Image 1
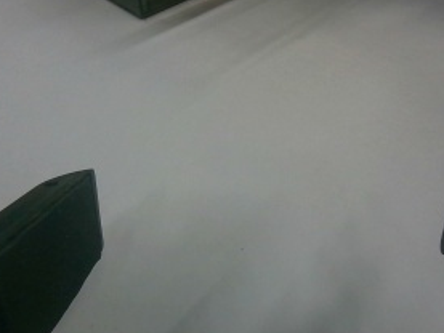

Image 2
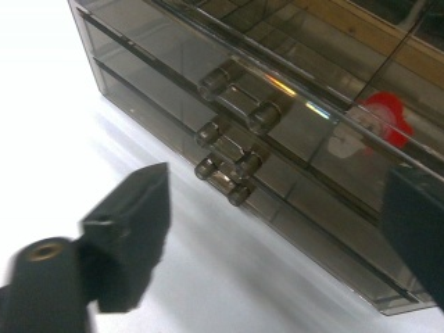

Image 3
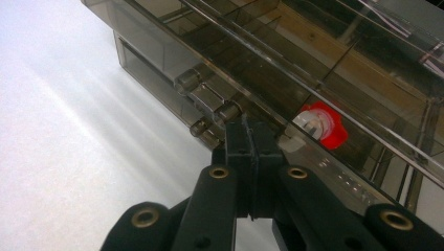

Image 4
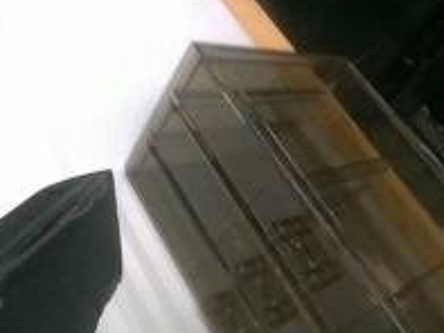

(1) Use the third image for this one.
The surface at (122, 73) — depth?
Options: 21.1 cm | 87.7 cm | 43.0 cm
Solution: 21.1 cm
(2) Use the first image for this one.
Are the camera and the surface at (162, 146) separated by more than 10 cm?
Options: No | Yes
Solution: Yes
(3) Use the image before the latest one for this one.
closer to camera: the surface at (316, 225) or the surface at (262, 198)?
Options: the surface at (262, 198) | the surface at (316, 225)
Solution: the surface at (316, 225)
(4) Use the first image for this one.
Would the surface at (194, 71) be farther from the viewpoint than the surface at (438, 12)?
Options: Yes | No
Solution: No
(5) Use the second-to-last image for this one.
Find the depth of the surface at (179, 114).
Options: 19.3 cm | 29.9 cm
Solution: 19.3 cm
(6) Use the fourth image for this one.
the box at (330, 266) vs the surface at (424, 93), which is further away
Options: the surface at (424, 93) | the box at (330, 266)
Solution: the surface at (424, 93)
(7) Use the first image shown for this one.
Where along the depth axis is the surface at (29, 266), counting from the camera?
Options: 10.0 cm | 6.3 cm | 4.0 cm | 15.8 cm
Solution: 6.3 cm
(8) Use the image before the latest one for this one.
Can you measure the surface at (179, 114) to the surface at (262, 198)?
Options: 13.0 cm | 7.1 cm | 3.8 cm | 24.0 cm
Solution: 13.0 cm
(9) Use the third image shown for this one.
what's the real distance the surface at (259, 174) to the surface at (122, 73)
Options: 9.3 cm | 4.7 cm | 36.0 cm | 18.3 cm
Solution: 18.3 cm
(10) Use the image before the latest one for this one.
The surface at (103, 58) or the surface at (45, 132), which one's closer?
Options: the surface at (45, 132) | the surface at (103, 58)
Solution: the surface at (45, 132)
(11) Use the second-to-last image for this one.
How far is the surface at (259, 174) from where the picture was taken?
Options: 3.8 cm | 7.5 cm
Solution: 7.5 cm
